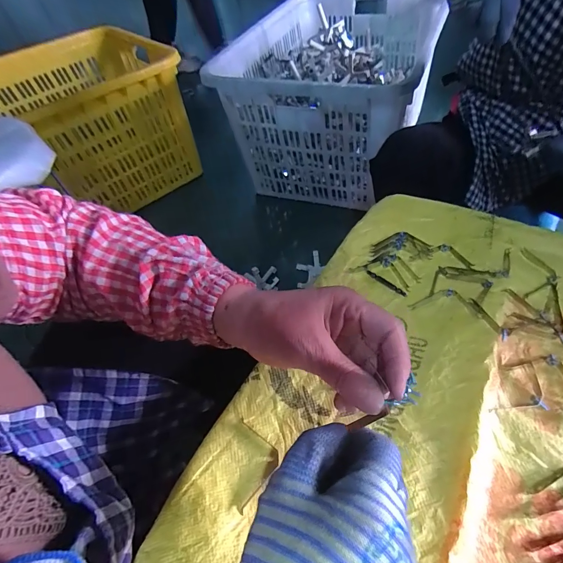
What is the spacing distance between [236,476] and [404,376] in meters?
0.196

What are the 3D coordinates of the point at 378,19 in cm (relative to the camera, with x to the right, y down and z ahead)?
(36.3, -94.1, 127.9)

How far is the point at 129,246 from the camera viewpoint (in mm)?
313

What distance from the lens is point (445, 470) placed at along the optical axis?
0.271 m

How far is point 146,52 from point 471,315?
136.5cm

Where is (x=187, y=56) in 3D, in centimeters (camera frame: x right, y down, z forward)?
(-45.0, -112.1, 188.9)

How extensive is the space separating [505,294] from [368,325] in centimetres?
23.9

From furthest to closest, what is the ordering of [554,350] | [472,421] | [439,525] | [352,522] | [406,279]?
1. [406,279]
2. [554,350]
3. [472,421]
4. [439,525]
5. [352,522]

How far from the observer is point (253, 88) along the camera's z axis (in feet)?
2.976

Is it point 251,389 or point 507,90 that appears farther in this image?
point 507,90

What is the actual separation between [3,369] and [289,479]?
0.682 ft

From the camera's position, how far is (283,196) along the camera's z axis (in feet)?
3.830

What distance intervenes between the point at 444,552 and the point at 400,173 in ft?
1.863

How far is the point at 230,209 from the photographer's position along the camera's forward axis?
126.3 centimetres

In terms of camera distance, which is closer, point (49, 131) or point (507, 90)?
point (507, 90)

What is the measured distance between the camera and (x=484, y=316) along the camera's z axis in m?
0.345

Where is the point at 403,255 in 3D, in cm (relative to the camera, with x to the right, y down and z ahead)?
(16.6, -3.4, 44.5)

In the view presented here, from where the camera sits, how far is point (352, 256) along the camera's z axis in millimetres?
452

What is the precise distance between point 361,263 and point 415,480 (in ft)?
0.855

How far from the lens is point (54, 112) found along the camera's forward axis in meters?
0.983

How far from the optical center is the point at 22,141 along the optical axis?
789 mm

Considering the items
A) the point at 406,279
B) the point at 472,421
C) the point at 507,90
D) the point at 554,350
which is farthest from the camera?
the point at 507,90

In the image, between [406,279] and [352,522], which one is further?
[406,279]
